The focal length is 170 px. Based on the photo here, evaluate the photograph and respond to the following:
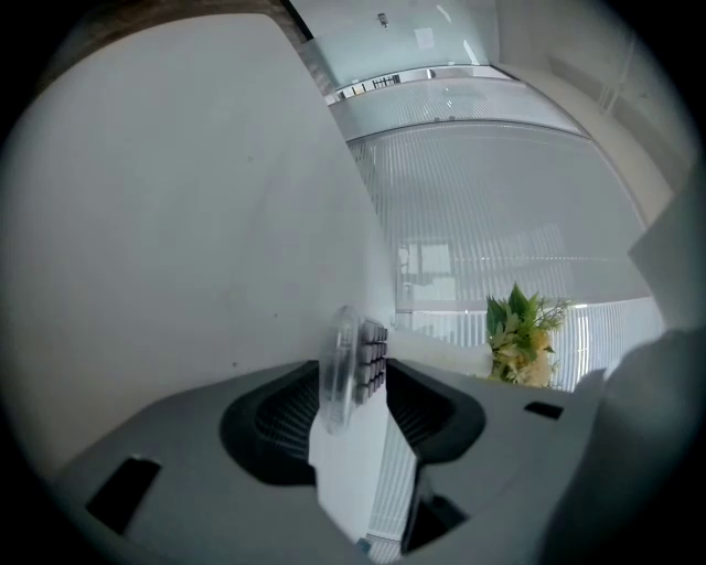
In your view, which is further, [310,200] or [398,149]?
[398,149]

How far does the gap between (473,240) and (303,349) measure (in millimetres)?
591

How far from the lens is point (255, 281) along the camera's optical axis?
0.07 metres

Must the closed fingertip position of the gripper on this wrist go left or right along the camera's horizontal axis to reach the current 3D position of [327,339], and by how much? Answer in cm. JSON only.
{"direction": "left", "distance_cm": 3.0}

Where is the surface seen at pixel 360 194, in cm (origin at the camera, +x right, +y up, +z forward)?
(0.9, 12.8, 22.3)

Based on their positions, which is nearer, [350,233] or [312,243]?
[312,243]

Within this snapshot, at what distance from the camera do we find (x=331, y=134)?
141 millimetres

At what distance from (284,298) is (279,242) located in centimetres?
3.3

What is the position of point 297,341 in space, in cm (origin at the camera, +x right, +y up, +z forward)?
(-3.8, -3.9, 10.3)

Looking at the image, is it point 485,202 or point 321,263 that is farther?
point 485,202

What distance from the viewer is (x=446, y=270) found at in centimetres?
48.7

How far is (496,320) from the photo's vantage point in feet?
0.88

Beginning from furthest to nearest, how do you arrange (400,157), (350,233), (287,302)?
(400,157) > (350,233) > (287,302)

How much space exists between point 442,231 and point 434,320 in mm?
300

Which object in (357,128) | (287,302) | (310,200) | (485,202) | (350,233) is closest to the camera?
(287,302)

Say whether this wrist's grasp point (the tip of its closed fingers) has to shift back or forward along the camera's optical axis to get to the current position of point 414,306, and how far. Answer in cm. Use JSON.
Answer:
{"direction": "forward", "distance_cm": 39.1}

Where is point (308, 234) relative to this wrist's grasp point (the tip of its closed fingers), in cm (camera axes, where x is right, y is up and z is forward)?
(-4.1, 8.8, 0.4)

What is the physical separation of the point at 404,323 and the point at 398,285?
12.5 centimetres

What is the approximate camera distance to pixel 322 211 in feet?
0.43

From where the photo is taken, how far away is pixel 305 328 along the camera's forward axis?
0.11 metres

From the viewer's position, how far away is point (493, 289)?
0.42 metres

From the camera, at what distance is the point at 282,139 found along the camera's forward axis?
0.272ft

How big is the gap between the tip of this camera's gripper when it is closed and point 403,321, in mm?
426

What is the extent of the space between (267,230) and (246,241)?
15 millimetres

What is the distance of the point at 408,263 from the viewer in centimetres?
53.6

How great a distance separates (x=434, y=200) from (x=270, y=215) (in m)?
0.64

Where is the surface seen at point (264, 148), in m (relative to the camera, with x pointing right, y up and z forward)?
(-0.050, 0.076, 0.071)
